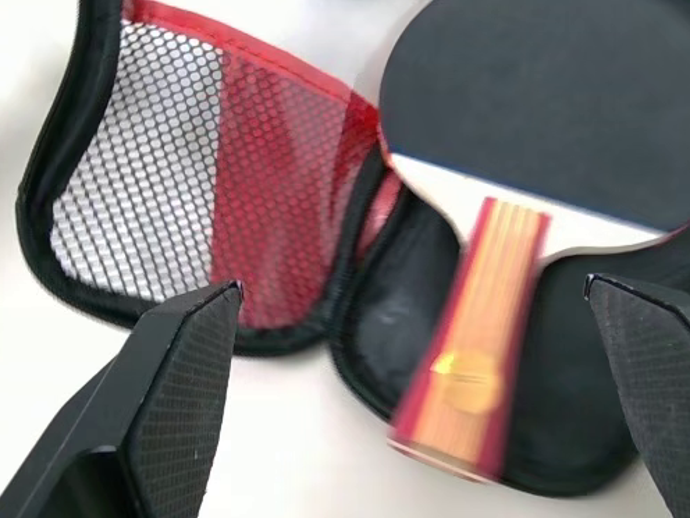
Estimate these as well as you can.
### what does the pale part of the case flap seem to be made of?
mesh fabric

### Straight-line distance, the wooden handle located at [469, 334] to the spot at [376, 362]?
37 mm

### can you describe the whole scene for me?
a ping pong paddle with a black face and a striped wooden handle rests on an open case with black edging and a red and whitish mesh flap. it's all on a plain white surface. two dark, textured gripper fingers reach in from the lower left and lower right.

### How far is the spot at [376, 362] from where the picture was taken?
191 mm

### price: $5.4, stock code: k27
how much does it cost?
$5.4

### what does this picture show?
a table tennis paddle lying on an open black and red case, with two dark gripper fingers at the bottom corners.

